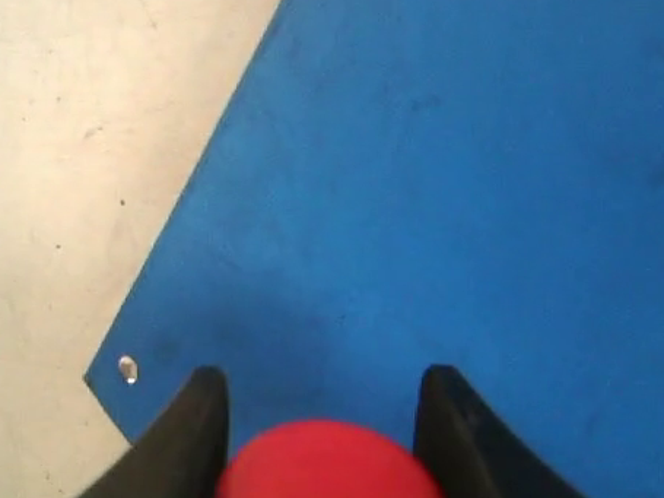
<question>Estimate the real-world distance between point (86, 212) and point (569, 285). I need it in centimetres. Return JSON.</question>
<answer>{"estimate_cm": 17.6}</answer>
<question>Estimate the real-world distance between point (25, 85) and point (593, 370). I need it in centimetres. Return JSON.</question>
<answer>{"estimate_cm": 23.8}</answer>
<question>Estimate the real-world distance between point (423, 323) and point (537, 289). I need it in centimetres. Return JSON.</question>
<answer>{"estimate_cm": 2.5}</answer>
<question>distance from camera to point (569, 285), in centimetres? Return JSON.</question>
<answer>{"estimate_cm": 13.8}</answer>
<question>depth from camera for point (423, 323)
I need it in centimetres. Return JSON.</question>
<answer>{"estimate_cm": 15.2}</answer>
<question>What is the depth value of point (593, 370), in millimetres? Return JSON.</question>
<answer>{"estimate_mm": 136}</answer>
